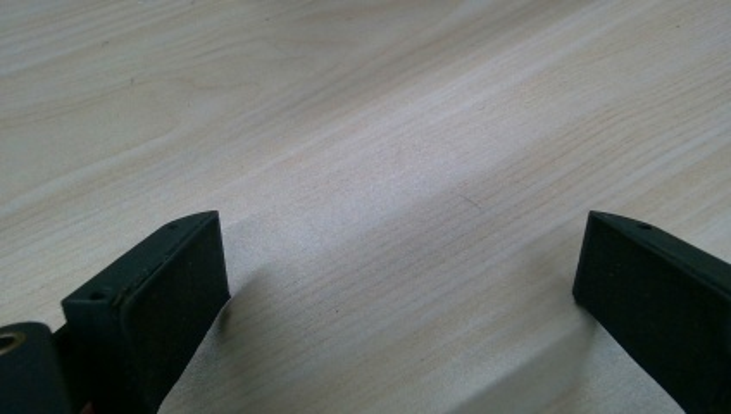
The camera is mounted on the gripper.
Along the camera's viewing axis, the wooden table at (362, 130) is 0.124 m out.
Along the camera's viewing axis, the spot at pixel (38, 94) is 0.138 m out.
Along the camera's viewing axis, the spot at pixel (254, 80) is 0.136 m out.
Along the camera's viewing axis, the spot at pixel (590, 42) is 0.138 m out.
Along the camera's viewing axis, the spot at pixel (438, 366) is 0.091 m out.
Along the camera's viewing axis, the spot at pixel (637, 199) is 0.109 m out.
